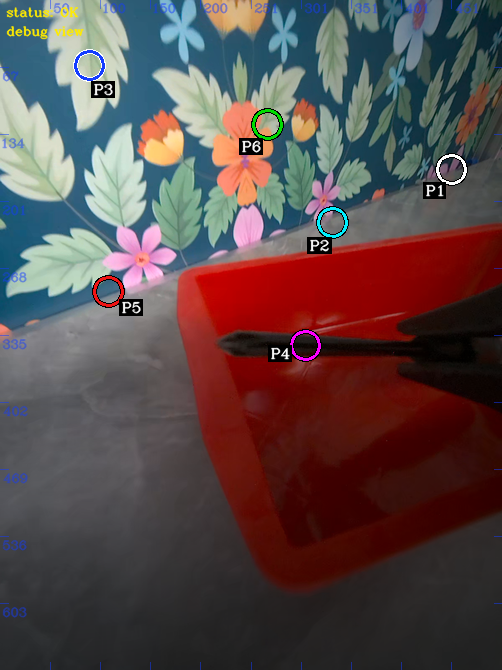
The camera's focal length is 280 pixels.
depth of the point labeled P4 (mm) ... 66
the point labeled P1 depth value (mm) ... 504
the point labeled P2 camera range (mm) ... 351
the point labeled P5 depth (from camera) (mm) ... 253
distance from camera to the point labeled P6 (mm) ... 270
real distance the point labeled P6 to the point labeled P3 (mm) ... 142
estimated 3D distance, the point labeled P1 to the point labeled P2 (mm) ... 324
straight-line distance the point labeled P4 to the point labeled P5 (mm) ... 232
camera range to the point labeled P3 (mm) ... 186
